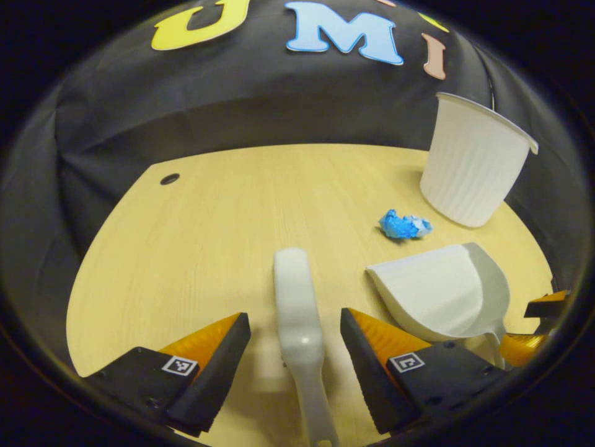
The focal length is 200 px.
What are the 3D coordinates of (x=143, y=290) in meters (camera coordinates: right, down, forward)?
(-0.220, 0.108, 0.205)

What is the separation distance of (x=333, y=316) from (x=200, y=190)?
1.207 ft

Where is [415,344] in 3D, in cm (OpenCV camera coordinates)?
(6.7, 7.5, 7.6)

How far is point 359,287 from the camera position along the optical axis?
229 mm

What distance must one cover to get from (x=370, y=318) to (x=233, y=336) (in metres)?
0.095

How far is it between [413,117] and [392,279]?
63.0 centimetres

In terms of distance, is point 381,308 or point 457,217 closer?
point 381,308

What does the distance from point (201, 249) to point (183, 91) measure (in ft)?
1.600

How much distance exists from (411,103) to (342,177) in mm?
441

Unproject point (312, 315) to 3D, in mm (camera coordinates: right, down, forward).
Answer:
(13, 83, 143)

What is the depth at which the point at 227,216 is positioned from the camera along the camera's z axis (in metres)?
0.321

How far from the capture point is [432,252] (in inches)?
10.11

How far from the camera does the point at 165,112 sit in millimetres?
383

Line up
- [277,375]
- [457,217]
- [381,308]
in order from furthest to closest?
[457,217] → [381,308] → [277,375]

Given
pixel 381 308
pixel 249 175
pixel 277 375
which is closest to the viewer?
pixel 277 375

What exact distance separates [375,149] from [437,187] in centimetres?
32.0

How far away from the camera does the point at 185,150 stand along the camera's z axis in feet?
1.626

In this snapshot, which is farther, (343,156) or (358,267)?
(343,156)

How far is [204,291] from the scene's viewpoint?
8.56 inches

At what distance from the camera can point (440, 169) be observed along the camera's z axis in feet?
0.992

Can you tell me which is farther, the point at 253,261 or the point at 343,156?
the point at 343,156

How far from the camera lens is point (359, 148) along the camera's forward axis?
0.568 meters

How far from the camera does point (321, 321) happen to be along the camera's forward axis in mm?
197
